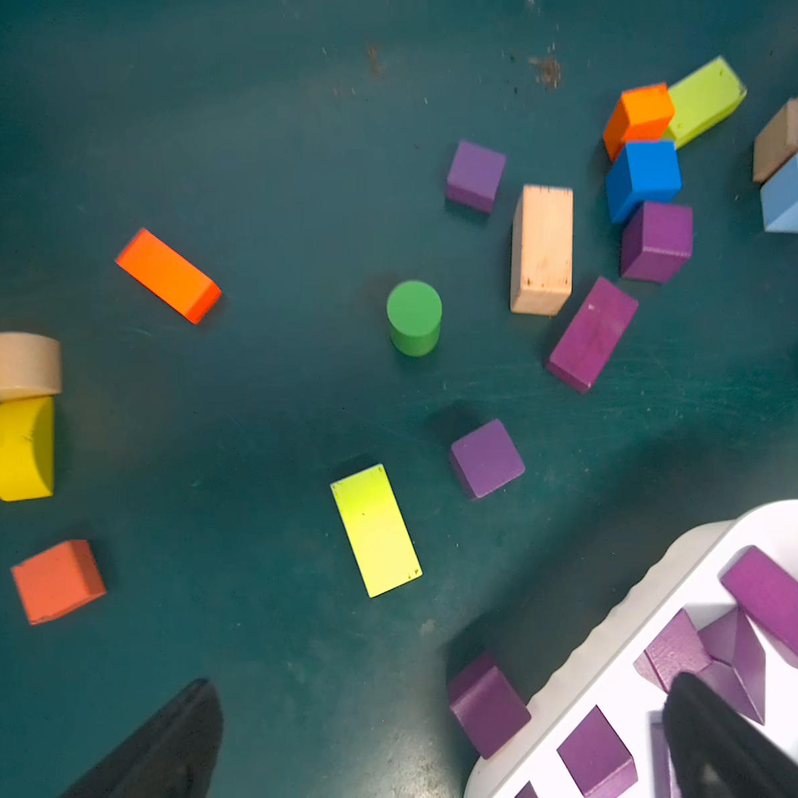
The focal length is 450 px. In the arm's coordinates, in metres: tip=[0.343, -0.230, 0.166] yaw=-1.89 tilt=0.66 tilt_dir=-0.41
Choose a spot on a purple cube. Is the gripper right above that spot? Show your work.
Purple cube: at (483, 705)
Going straight down, the gripper lands at: (420, 585)
Offset right in the picture ≈ 0.030 m
Offset up in the picture ≈ -0.048 m
Picture right, in the arm's axes = (cos(yaw), sin(yaw)) = (cos(-1.89), sin(-1.89)) = (-0.314, -0.949)
Picture up, in the arm's axes = (-sin(yaw), cos(yaw)) = (0.949, -0.314)
Move = offset right × picture right + offset up × picture up = 0.030 × (-0.314, -0.949) + (-0.048) × (0.949, -0.314) = (-0.055, -0.013) m
Target = tip + move = (0.343, -0.230) + (-0.055, -0.013) = (0.288, -0.243) m
Length of the move = √((-0.055)² + (-0.013)²) = 0.057 m
Lined up (within 0.02 m)? 0.057 ≥ 0.02, so no
